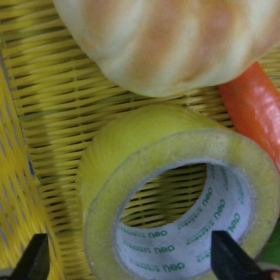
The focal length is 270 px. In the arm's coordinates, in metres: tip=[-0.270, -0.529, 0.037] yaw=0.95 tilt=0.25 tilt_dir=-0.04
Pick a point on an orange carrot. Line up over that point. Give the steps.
Orange carrot: pixel (264, 133)
Where the gripper would land: (127, 237)
Gap right in the image: about 0.082 m
Gap up in the image: about 0.057 m
Image right, in the arm's axes = (cos(yaw), sin(yaw)) = (cos(0.95), sin(0.95)) = (0.582, 0.813)
Image up, in the arm's axes = (-sin(yaw), cos(yaw)) = (-0.813, 0.582)
Move = gap right * image right + gap up * image up = 0.082 * (0.582, 0.813) + 0.057 * (-0.813, 0.582) = (0.001, 0.100) m
Goal = tip + move = (-0.270, -0.529) + (0.001, 0.100) = (-0.269, -0.429) m
Length of the move = sqrt(0.001^2 + 0.100^2) = 0.100 m
Lined up already (within 0.02 m)? 0.100 >= 0.02, so no
